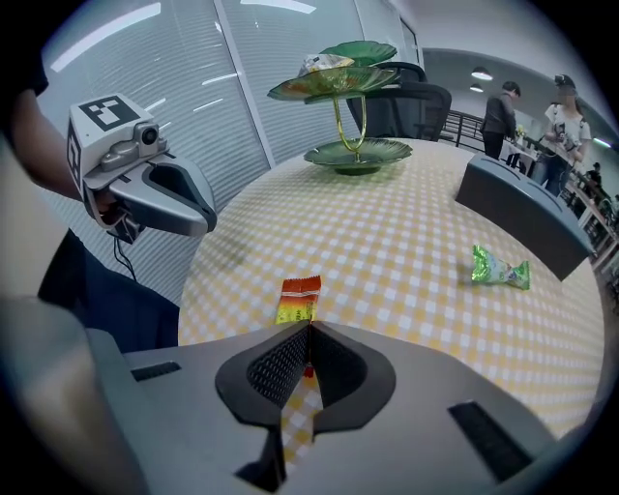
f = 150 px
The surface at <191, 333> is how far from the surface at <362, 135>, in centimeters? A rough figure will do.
50 centimeters
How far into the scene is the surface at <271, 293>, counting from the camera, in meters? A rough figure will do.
0.15 meters
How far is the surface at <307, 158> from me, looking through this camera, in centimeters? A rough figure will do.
31 centimeters
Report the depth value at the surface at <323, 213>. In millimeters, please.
226 millimeters
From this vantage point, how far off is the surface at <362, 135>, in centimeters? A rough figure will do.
30 centimeters
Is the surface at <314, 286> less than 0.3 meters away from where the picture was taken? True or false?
true
